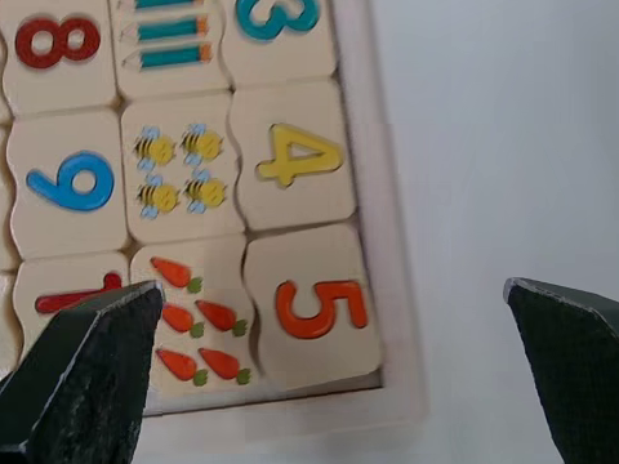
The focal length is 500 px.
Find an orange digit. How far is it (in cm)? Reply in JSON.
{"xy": [316, 326], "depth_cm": 11.9}
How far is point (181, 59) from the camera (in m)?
0.12
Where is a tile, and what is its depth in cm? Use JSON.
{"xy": [304, 277], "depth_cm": 12.1}
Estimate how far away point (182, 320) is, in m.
0.12
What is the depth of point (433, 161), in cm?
12.4
